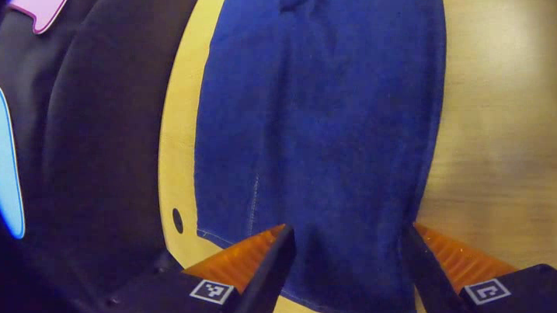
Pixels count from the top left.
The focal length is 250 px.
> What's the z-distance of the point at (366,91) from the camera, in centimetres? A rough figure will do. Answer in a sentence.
Measured from the camera, the point at (366,91) is 15 cm away.
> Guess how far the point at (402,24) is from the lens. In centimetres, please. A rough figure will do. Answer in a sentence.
Seen from the camera, the point at (402,24) lies at a depth of 13 cm.
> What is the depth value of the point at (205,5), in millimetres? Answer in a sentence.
The camera is separated from the point at (205,5) by 408 mm.
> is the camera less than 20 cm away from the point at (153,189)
no
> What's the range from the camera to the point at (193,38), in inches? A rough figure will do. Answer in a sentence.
The depth of the point at (193,38) is 16 in.
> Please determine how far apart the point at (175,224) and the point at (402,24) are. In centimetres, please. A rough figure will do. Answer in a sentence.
From the point at (175,224) to the point at (402,24) it is 47 cm.
